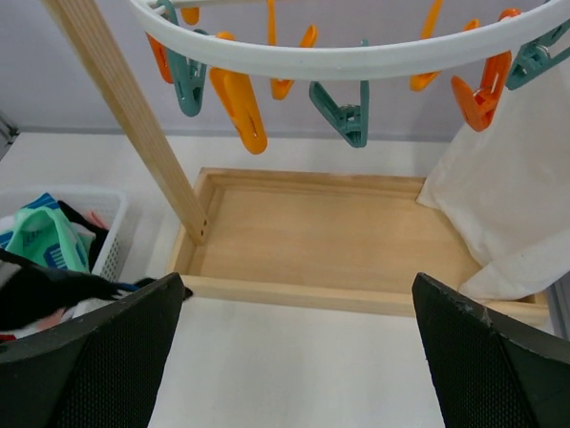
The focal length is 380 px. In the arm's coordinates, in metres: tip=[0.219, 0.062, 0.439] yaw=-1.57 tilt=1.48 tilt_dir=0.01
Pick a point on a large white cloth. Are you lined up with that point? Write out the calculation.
Large white cloth: at (535, 179)
Spot straight below the gripper: (325, 424)
Offset right in the image ≈ 0.271 m
Offset up in the image ≈ 0.242 m
Image right, in the arm's axes = (cos(yaw), sin(yaw)) = (cos(-1.57), sin(-1.57)) = (0.001, -1.000)
Image up, in the arm's axes = (-sin(yaw), cos(yaw)) = (1.000, 0.001)
Move = offset right * image right + offset up * image up = 0.271 * (0.001, -1.000) + 0.242 * (1.000, 0.001) = (0.242, -0.271) m
Target = tip + move = (0.219, 0.062) + (0.242, -0.271) = (0.461, -0.209) m
Length of the move = sqrt(0.242^2 + (-0.271)^2) = 0.363 m
Lined up (within 0.02 m)? 0.363 >= 0.02, so no
